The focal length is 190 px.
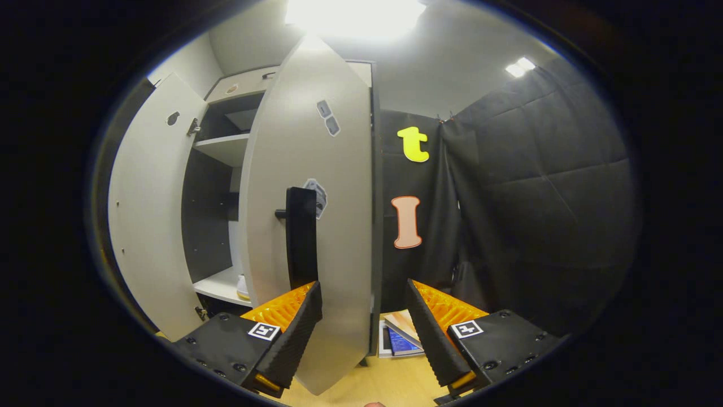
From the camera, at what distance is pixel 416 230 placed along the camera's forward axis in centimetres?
97.7

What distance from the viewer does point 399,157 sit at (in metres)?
1.002

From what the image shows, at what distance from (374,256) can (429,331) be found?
0.959 ft

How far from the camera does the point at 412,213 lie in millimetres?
981

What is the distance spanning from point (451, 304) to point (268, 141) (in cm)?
23.0

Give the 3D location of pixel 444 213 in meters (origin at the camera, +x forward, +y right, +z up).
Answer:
(1.004, 0.491, -0.044)

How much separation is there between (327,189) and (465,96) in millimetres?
1360

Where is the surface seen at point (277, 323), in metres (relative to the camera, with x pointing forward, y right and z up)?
(0.073, -0.048, -0.074)

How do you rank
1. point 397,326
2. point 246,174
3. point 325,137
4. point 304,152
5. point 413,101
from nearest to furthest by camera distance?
point 246,174 < point 304,152 < point 325,137 < point 397,326 < point 413,101

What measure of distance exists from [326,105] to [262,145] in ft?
0.500

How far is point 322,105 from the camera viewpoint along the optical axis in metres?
0.238

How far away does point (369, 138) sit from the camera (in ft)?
1.230

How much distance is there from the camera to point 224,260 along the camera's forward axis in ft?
1.574

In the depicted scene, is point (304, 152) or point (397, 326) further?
point (397, 326)

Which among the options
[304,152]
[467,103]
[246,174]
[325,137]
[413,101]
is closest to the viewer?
[246,174]

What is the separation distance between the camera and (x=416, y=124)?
106.3cm

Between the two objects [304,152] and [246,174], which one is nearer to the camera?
[246,174]

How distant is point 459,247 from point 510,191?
0.514 meters

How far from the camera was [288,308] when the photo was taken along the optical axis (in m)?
0.094

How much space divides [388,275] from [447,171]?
0.792 metres

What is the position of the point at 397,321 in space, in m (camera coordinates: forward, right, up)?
(0.585, 0.141, -0.521)

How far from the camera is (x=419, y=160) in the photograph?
1.027m

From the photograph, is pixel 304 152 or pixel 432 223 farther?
pixel 432 223
